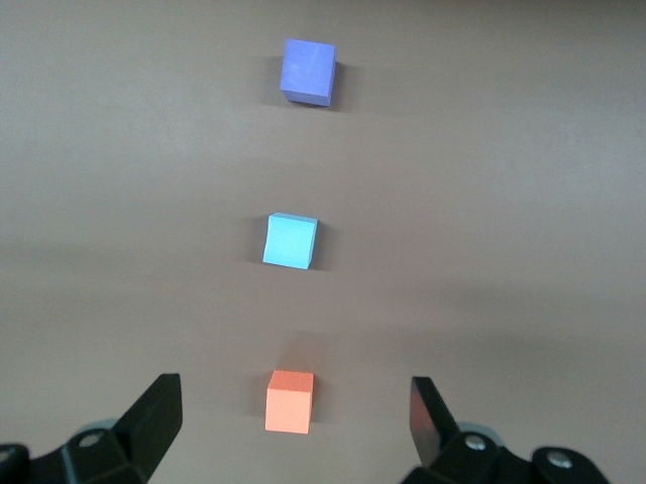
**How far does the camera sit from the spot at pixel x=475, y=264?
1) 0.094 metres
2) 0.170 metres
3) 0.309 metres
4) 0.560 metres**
4

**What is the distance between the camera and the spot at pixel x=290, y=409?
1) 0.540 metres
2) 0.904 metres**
1

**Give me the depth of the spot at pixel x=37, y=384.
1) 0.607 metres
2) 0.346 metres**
1

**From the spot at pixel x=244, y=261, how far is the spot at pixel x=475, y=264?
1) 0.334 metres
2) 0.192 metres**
1

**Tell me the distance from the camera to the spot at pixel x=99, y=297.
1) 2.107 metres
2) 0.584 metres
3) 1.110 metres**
2

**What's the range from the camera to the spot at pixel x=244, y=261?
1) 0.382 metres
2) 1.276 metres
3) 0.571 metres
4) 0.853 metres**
3

